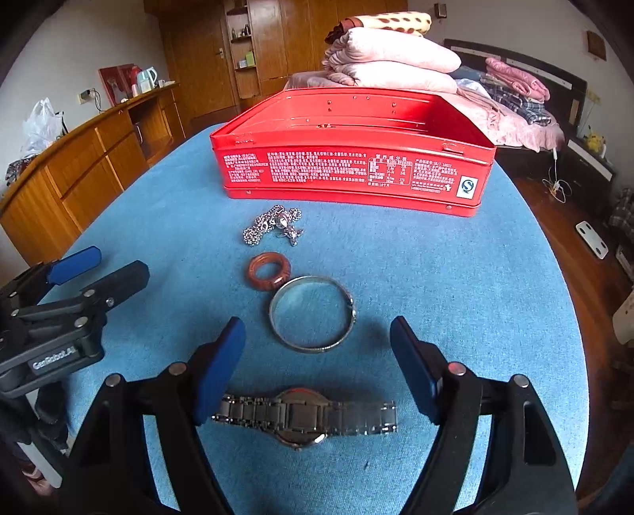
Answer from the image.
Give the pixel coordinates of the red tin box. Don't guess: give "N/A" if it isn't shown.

x=356, y=170

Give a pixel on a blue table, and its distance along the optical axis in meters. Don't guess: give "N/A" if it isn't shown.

x=455, y=285, 0.141 meters

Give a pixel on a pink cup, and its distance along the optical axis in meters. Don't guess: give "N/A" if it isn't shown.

N/A

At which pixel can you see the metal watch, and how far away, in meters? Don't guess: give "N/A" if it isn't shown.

x=305, y=412, 0.094 meters

